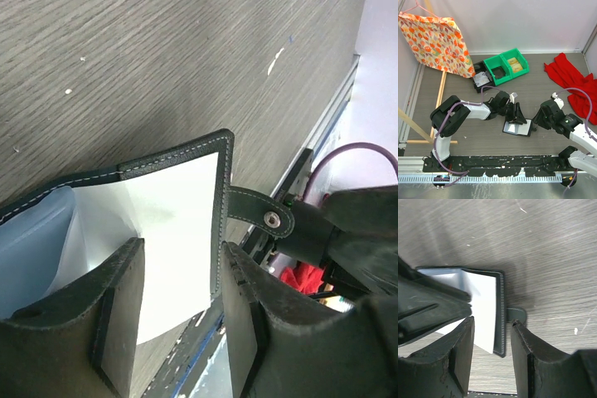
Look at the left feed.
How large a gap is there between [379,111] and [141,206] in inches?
21.45

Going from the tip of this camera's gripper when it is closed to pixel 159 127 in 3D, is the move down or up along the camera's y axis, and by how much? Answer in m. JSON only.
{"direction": "up", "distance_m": 0.052}

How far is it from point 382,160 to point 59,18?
633mm

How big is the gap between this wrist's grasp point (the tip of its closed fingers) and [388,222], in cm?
10.3

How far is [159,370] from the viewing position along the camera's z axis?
0.891ft

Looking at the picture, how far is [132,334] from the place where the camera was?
11.5 cm

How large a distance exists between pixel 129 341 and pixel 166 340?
0.17 metres

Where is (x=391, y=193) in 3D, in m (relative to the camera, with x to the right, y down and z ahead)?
(0.089, -0.003, 0.170)

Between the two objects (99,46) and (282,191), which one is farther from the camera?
(282,191)

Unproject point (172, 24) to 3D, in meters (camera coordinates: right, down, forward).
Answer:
(-0.011, -0.072, 0.148)

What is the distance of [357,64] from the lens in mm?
535

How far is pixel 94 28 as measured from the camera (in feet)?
0.38

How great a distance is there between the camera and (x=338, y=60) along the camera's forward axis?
43.6 centimetres

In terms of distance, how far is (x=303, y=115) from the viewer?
383 millimetres

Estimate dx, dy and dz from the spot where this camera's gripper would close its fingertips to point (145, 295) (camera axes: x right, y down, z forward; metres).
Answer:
(-0.018, 0.027, 0.020)

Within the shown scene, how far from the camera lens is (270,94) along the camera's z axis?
0.904 feet

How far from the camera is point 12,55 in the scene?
0.310 ft

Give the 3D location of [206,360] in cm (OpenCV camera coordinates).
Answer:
(0.7, 16.3, 36.1)

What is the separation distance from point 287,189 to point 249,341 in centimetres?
34.0

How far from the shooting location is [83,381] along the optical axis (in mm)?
62

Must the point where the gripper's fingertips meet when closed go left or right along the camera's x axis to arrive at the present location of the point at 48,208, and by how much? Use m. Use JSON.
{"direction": "left", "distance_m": 0.040}

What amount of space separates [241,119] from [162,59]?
0.341ft

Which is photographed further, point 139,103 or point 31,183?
point 139,103

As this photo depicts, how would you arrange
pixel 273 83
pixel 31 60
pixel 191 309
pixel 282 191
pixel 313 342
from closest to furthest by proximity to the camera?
pixel 313 342, pixel 31 60, pixel 191 309, pixel 273 83, pixel 282 191

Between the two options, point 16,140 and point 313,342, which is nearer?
point 313,342

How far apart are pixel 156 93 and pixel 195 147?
0.03 metres

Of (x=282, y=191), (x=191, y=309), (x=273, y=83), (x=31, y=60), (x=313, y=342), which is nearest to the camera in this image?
(x=313, y=342)
